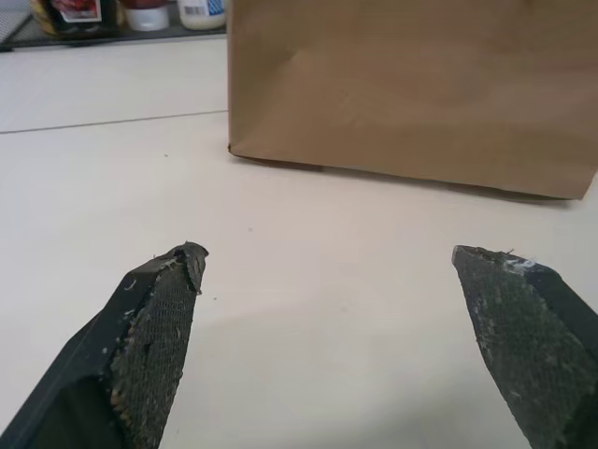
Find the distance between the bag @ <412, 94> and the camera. about 7.6 inches
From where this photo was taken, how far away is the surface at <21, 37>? about 16.6 inches
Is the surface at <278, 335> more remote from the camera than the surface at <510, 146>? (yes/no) no
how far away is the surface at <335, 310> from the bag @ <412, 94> about 4.7 inches
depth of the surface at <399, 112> about 7.9 inches
